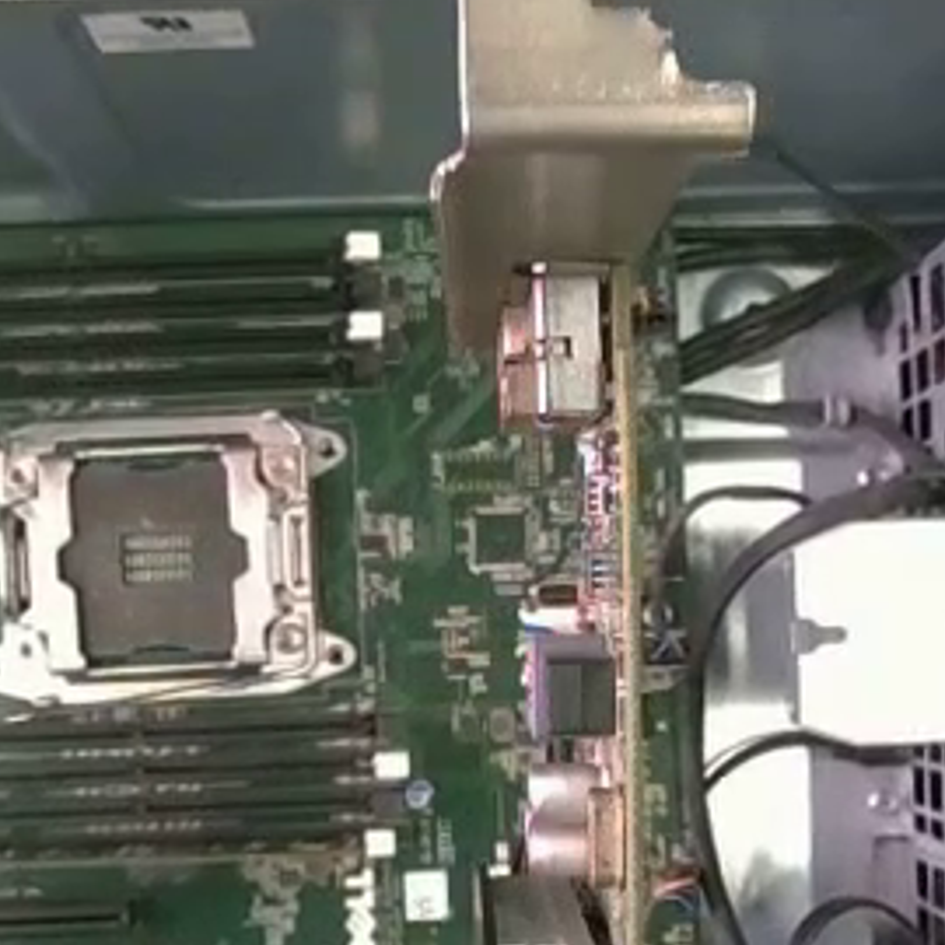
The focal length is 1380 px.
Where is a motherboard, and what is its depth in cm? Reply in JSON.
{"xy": [57, 645], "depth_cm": 36.7}
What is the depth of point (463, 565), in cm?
37.5
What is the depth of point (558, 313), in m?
0.140
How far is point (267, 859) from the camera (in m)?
0.375
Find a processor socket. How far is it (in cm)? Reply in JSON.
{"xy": [159, 544], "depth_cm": 36.9}
